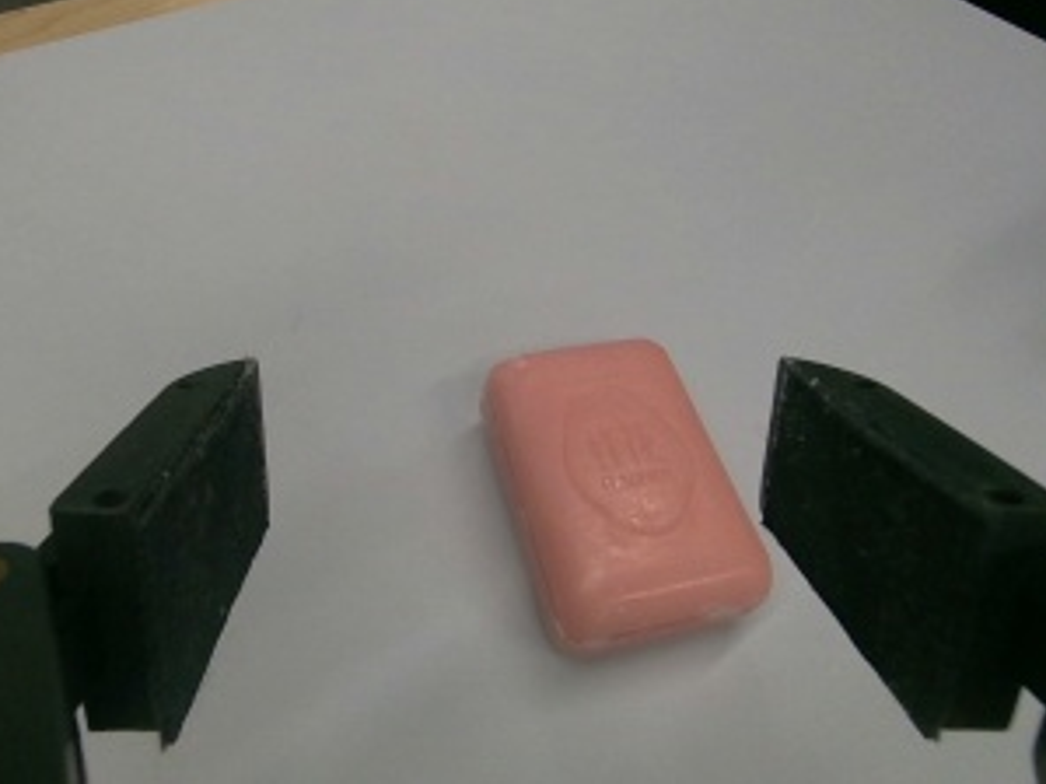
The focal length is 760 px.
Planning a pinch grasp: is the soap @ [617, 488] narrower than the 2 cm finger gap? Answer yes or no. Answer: No
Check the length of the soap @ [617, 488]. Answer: About 75 mm
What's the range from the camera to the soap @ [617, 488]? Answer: About 182 mm
